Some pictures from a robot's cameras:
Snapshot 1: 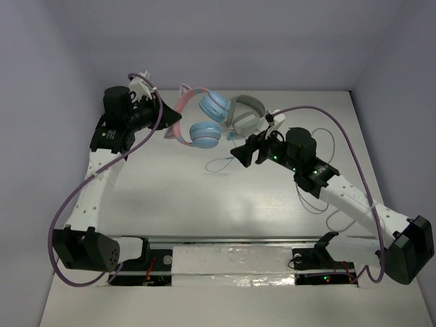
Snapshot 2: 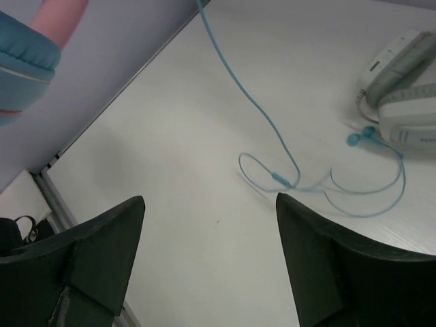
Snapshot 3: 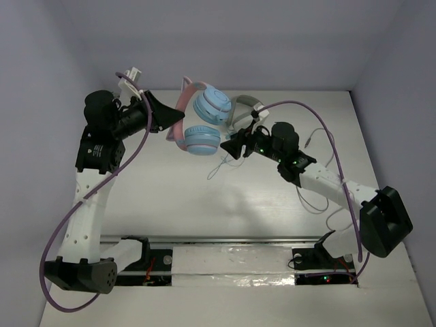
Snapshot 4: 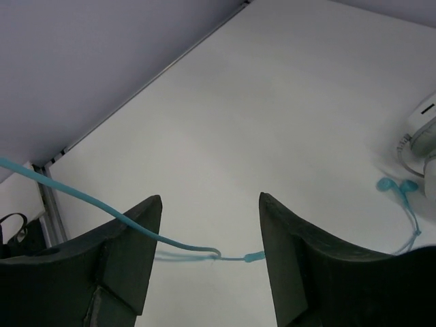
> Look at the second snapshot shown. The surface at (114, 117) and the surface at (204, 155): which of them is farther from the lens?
The surface at (114, 117).
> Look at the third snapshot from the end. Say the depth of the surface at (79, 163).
0.603 metres.
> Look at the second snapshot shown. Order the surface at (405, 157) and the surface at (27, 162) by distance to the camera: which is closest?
The surface at (405, 157).
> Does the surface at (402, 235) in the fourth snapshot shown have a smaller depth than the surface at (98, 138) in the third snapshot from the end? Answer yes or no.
Yes.
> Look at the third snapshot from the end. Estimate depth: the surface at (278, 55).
0.526 metres.
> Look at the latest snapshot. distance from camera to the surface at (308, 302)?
0.067 metres.
